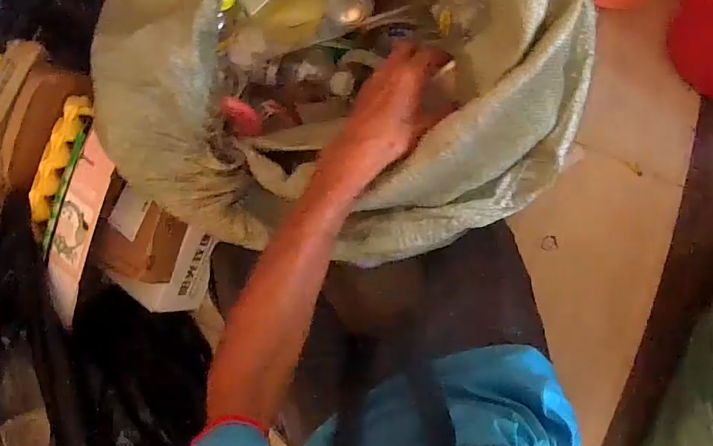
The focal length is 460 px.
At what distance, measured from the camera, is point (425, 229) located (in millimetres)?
470

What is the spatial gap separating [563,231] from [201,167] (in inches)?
24.81

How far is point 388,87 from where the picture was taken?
14.69 inches

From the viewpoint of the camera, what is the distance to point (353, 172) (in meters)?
0.368

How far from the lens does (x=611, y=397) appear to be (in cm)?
68.5

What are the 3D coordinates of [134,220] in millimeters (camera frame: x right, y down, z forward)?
(-356, -6, 663)

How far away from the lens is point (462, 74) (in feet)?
1.273

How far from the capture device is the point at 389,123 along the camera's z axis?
0.366 metres

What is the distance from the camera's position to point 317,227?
37.0cm

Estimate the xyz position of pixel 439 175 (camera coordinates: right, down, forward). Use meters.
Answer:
(0.071, -0.041, 0.386)

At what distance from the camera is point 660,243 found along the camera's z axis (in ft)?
2.398

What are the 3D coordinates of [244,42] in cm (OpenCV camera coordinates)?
(-16.3, -24.2, 57.7)

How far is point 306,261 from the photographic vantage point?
369mm
